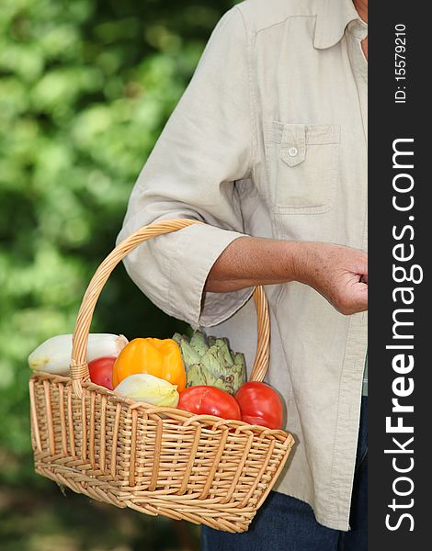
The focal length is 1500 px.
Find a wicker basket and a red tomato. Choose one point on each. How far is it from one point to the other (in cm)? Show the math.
Wicker basket: at (151, 434), depth ~ 195.7 cm
Red tomato: at (209, 402), depth ~ 199.6 cm
Offset in the image plane ~ 8.5 cm
Depth offset = 199.6 - 195.7 = 3.9 cm
Total distance = sqrt(offset in the image plane**2 + depth offset**2) = sqrt(8.5**2 + 3.9**2) = 9.4 cm
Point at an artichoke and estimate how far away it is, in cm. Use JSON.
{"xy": [211, 362], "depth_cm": 211.2}
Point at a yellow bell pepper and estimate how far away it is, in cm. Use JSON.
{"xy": [151, 361], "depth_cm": 202.5}
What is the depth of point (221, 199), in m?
2.189
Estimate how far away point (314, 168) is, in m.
2.139
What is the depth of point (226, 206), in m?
2.210
